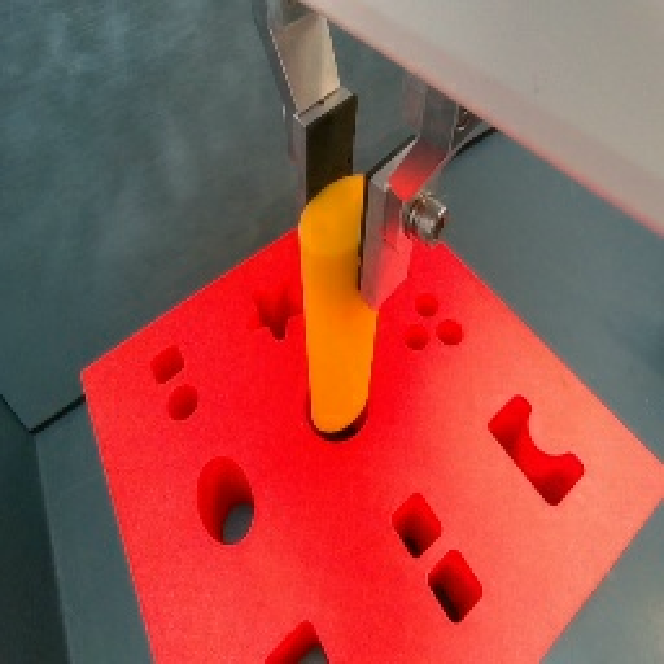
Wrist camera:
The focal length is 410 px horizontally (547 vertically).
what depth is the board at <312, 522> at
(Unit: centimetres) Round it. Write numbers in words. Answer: nineteen centimetres
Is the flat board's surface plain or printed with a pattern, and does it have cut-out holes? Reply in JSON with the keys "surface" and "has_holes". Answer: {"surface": "plain", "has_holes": true}
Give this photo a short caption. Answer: Gripper inserting peg into board
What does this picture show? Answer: A metal gripper holds a yellow-orange peg at a hole in a red board that has many other cut-outs of different shapes.
